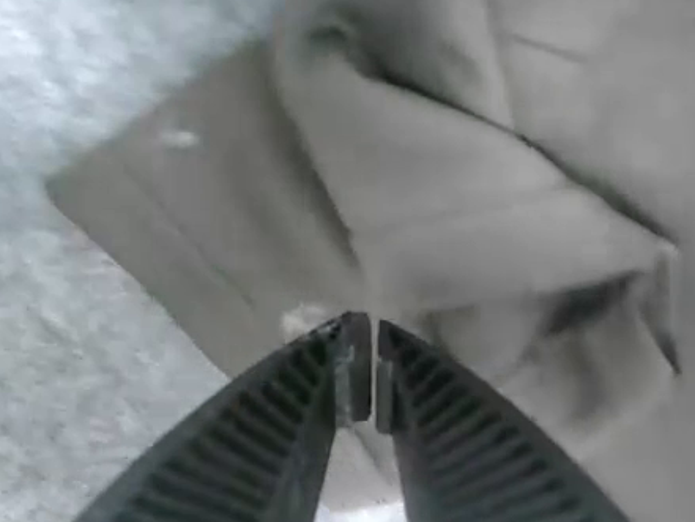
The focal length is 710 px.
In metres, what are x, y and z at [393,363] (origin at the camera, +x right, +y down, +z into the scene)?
(0.008, 0.017, 0.120)

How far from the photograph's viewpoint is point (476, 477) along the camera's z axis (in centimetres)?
9.3

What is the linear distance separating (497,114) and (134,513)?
0.318ft

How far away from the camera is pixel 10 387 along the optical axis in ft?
0.654

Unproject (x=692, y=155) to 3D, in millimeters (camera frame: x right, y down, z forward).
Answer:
(74, -23, 145)

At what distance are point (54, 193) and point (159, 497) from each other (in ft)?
0.327

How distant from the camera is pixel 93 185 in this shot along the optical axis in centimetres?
16.6

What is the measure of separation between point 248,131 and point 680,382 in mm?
117

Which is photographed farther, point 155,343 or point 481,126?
point 155,343

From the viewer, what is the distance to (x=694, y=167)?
147 millimetres

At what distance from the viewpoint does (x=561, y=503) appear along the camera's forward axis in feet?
0.285

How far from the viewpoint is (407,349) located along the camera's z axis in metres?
0.123

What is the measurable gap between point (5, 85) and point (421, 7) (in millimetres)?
89

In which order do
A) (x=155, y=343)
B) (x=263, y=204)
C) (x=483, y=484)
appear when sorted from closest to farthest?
(x=483, y=484) → (x=263, y=204) → (x=155, y=343)

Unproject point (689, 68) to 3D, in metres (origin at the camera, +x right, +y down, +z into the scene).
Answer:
(0.070, -0.039, 0.137)

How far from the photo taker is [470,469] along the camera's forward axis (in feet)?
0.310

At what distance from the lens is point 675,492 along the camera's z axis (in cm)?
18.3

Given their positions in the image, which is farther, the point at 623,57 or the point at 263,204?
the point at 263,204

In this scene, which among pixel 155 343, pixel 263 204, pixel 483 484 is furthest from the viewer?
pixel 155 343

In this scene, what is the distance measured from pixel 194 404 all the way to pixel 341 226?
0.068 m

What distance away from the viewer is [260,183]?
16.1cm

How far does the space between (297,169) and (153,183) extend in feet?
0.107

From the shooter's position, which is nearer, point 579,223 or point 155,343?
point 579,223
